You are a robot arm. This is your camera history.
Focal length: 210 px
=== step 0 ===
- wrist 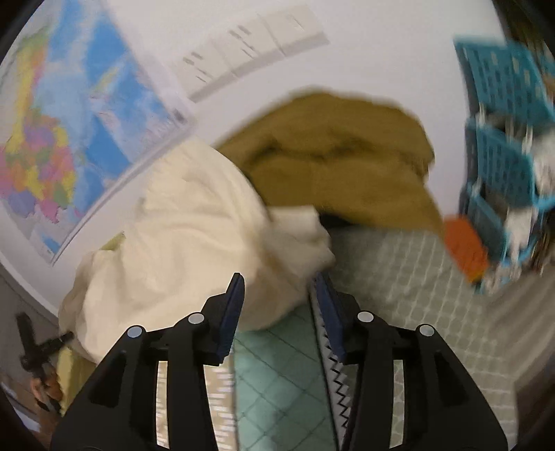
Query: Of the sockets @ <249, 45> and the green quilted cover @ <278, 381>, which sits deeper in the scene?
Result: The sockets
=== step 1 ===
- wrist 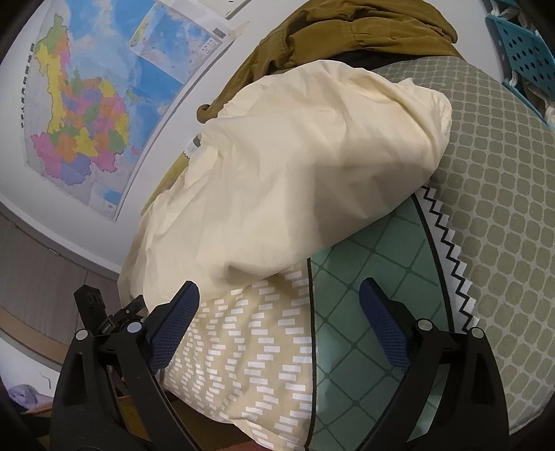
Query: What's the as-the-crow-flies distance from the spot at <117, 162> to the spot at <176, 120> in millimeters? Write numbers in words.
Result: Two hundred seventy-nine millimetres
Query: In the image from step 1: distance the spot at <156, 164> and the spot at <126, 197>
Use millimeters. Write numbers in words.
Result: Two hundred sixty-four millimetres
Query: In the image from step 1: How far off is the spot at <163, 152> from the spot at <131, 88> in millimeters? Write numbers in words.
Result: Two hundred fifteen millimetres
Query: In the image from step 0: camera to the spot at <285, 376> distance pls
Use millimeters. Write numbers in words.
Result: One hundred twenty millimetres
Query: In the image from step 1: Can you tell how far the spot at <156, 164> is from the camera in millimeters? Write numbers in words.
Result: Five hundred forty-one millimetres
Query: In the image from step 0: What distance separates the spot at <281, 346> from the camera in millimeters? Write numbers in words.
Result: One hundred thirty-seven millimetres
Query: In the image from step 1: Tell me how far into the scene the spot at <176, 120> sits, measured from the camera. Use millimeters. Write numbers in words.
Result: Four hundred twenty-three millimetres
